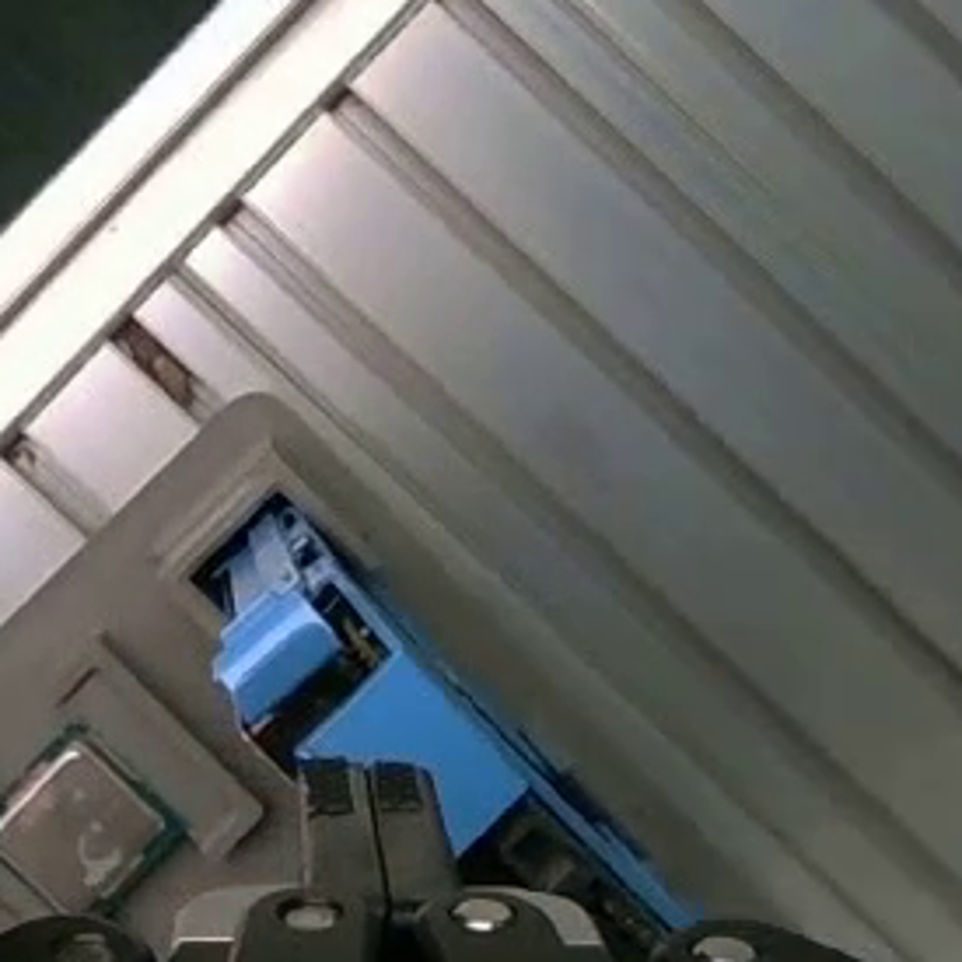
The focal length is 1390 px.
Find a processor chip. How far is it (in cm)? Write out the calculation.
Pixel: (78, 827)
Edges: (26, 779), (130, 882)
Apparent size = sqrt((130 - 26)^2 + (882 - 779)^2) = 146 px
Real size: about 3.5 cm
Depth = focal length * real size / apparent size = 1390 * 3.5 / 146 = 33.3 cm
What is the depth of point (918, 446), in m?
0.355
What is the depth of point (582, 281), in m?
0.354
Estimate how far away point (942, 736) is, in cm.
35.3
